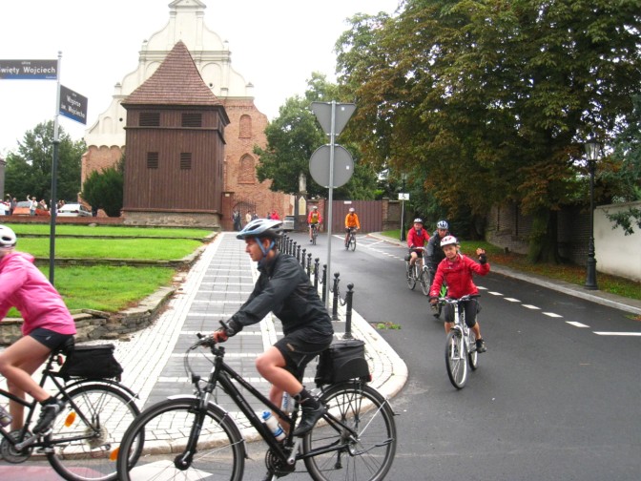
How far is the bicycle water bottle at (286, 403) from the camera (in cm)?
451.2
